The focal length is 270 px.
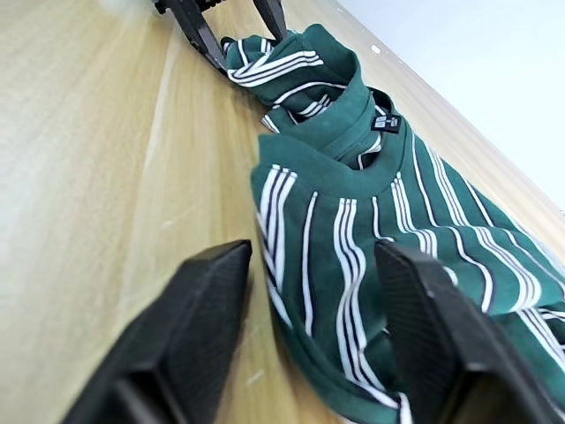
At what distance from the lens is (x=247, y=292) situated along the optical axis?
0.340 ft

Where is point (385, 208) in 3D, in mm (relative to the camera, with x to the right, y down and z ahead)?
(59, -11, 164)

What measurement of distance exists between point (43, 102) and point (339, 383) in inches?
6.18

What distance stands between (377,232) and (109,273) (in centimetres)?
11.5

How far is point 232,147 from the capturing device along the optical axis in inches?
6.20

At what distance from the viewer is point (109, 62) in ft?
0.470

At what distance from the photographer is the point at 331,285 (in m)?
0.112

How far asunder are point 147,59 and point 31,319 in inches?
6.19

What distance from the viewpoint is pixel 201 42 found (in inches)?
7.41

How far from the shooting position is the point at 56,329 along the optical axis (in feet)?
0.244

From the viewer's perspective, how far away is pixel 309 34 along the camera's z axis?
0.180 m

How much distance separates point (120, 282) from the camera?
0.088m

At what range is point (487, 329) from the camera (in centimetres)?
5.6

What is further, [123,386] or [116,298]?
[116,298]

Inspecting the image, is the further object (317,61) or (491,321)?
(317,61)

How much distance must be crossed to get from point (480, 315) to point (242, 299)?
0.068 m

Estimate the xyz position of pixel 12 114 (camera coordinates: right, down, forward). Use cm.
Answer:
(-10.3, -4.2, 9.8)

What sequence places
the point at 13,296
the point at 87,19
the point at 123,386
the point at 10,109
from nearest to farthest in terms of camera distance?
the point at 123,386
the point at 13,296
the point at 10,109
the point at 87,19

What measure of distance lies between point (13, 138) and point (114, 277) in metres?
0.064

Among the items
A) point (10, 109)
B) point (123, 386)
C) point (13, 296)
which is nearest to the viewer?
point (123, 386)

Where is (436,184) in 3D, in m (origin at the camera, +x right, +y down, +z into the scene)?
(0.116, -0.034, 0.212)

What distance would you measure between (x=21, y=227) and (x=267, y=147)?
0.356 feet

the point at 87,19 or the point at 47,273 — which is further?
the point at 87,19
